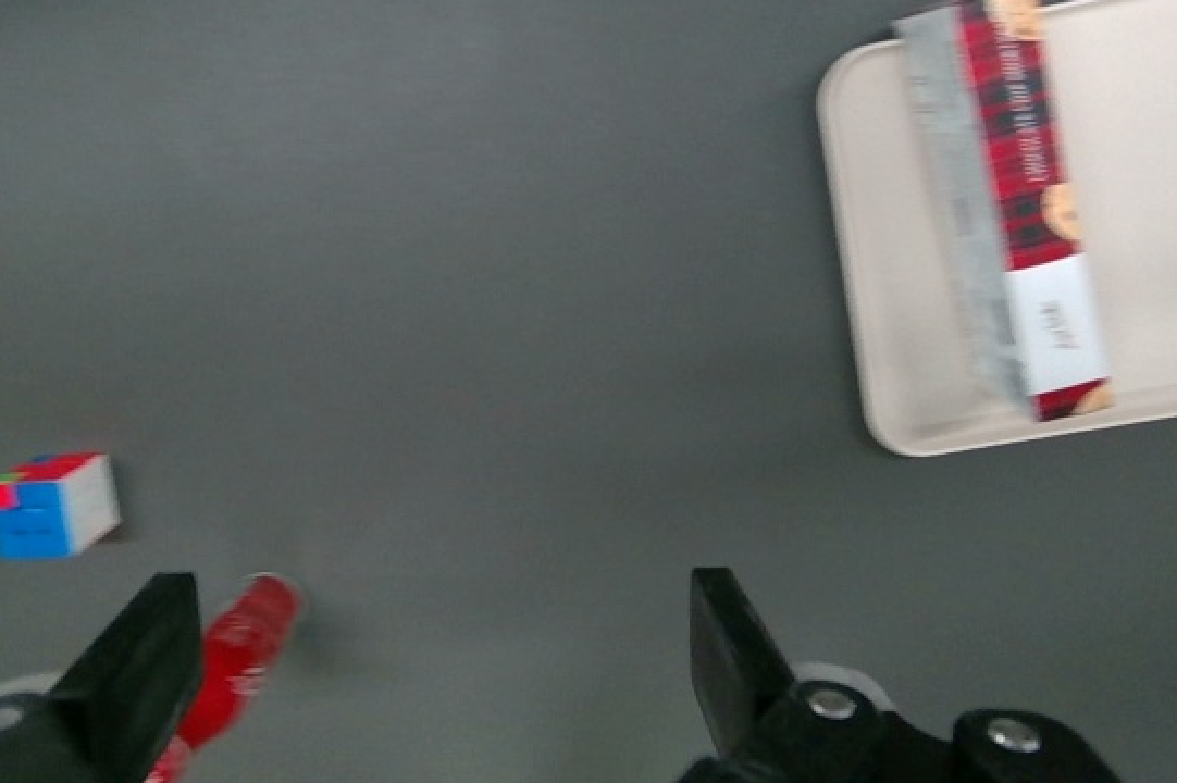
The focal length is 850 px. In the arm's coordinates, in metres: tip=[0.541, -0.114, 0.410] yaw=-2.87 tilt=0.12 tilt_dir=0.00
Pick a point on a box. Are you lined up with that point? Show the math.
Box: at (975, 51)
Where the gripper would land: (546, 298)
Gap right in the picture ≈ 0.233 m
Gap up in the picture ≈ 0.144 m
Picture right, in the arm's axes = (cos(yaw), sin(yaw)) = (cos(-2.87), sin(-2.87)) = (-0.963, -0.268)
Picture up, in the arm's axes = (-sin(yaw), cos(yaw)) = (0.268, -0.963)
Move = gap right × picture right + gap up × picture up = 0.233 × (-0.963, -0.268) + 0.144 × (0.268, -0.963) = (-0.186, -0.201) m
New position = tip + move = (0.541, -0.114) + (-0.186, -0.201) = (0.355, -0.315) m
Distance to move = √((-0.186)² + (-0.201)²) = 0.274 m
Lined up (within 0.02 m)? 0.274 ≥ 0.02, so no
